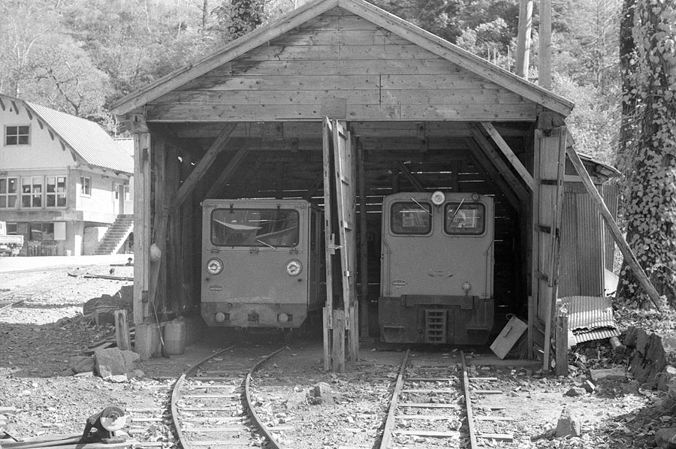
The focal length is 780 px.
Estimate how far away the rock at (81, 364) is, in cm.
1043.0
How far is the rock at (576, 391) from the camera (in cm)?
932.0
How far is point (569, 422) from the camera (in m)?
7.121
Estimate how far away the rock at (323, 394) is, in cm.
885.2
